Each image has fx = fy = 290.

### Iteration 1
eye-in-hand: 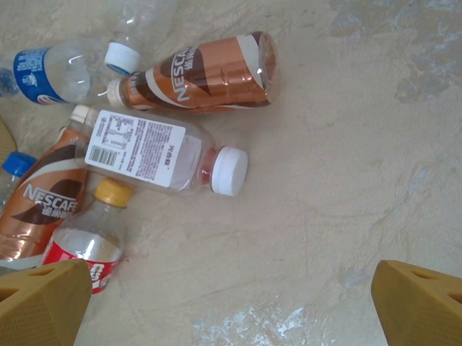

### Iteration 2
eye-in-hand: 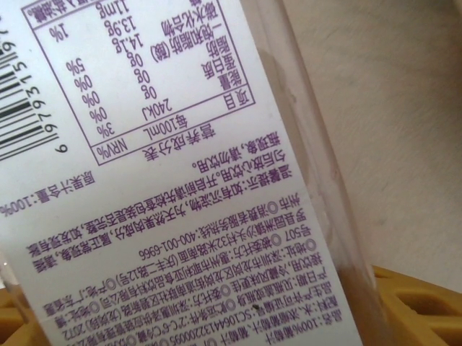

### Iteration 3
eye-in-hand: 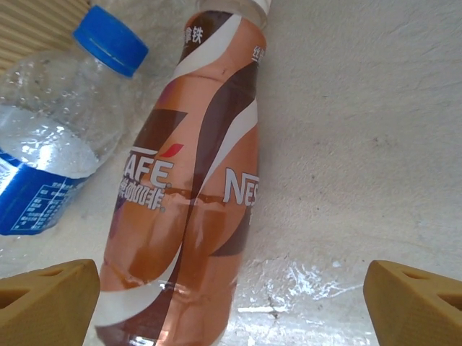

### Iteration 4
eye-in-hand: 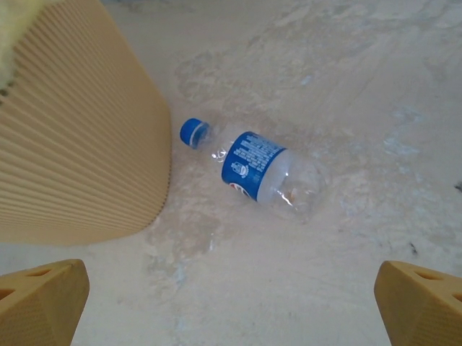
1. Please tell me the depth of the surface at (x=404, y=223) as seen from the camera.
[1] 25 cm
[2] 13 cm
[1]
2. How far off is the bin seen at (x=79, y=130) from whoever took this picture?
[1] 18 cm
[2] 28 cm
[1]
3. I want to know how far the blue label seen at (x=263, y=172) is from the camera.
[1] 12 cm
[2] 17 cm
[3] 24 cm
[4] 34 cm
[3]
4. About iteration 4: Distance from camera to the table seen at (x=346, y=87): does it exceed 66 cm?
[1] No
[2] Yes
[1]
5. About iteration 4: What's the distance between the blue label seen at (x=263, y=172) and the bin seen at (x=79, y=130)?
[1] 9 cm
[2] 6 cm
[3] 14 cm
[3]
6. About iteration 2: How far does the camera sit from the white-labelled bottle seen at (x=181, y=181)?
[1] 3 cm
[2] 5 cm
[2]
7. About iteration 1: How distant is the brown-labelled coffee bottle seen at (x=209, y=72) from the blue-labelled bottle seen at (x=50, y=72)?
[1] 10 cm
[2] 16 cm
[2]
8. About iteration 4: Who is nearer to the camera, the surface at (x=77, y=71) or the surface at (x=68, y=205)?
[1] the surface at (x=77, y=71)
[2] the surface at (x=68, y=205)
[1]
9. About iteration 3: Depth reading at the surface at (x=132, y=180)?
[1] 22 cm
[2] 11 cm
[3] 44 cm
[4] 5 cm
[2]
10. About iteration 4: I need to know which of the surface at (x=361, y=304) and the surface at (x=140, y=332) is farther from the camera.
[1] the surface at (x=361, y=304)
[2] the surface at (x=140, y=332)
[2]
